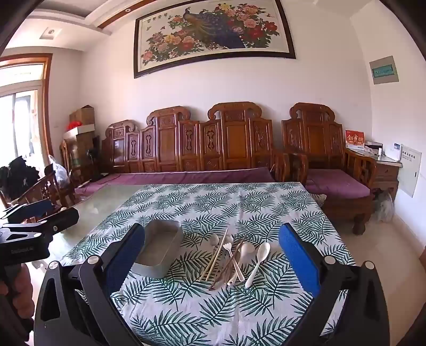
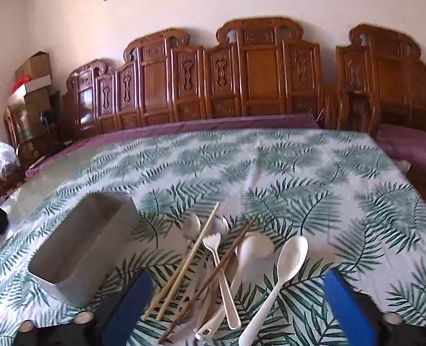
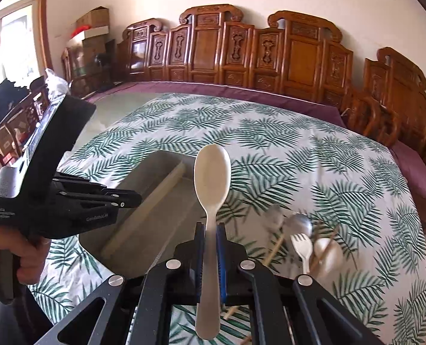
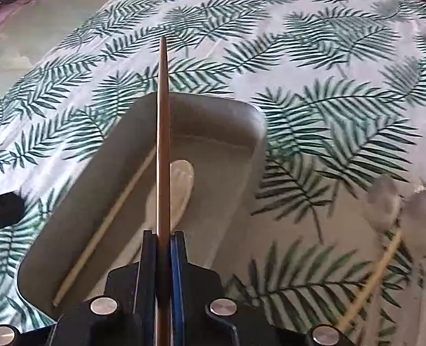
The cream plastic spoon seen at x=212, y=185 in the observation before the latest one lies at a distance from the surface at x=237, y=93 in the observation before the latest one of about 1.02 metres.
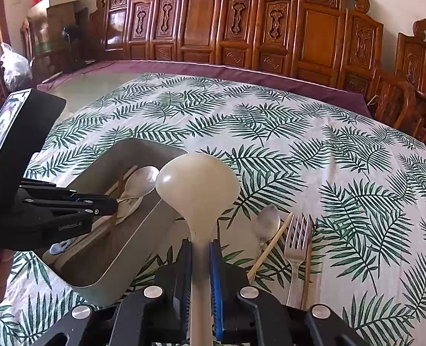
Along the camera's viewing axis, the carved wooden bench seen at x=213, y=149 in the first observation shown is 1.55 metres out.
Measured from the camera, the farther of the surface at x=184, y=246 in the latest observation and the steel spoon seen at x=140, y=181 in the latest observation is the steel spoon seen at x=140, y=181 in the latest observation.
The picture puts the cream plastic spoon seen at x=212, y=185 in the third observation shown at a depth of 0.15 metres.
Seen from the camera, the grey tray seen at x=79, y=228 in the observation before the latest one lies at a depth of 0.24 metres.
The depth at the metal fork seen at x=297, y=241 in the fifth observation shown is 0.25 metres.
